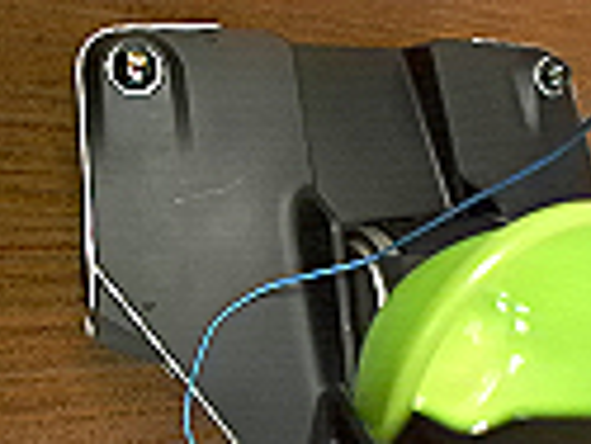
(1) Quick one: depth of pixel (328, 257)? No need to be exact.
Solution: Around 41 cm
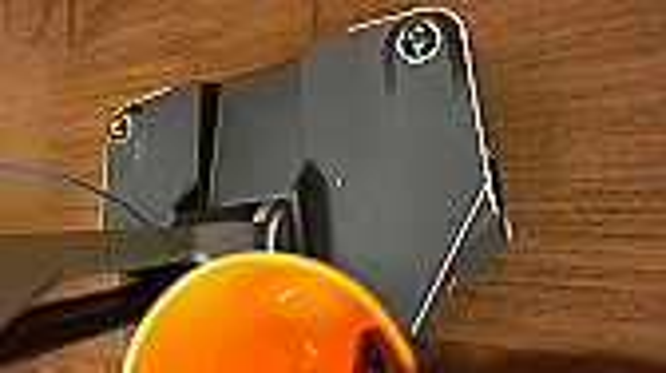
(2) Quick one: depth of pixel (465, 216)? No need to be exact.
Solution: Around 40 cm
